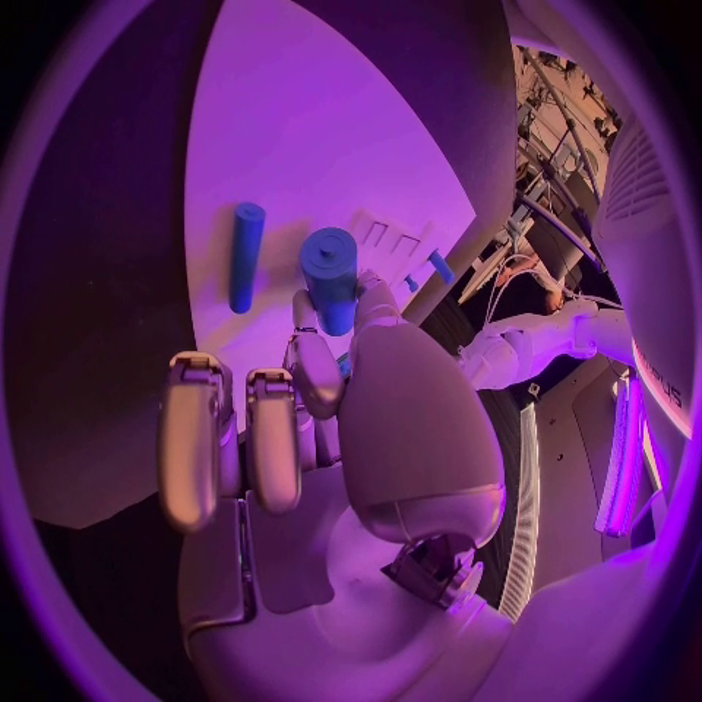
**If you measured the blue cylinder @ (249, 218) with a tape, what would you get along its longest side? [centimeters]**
Probably 4.8 centimeters.

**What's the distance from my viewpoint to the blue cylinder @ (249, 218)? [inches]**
Around 2.8 inches.

